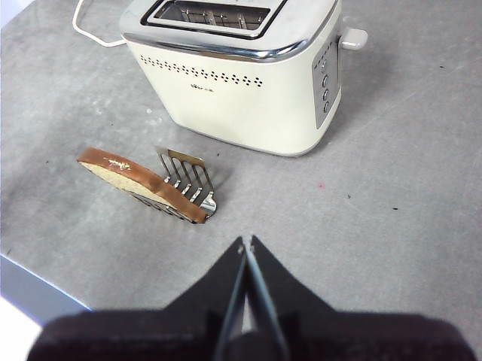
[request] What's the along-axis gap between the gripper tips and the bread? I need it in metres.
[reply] 0.206
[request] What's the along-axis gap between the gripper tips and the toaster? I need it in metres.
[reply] 0.261
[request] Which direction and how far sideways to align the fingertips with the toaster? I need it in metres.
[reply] 0.004 to the left
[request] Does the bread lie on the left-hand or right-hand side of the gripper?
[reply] left
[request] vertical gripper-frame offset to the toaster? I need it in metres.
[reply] 0.049 up
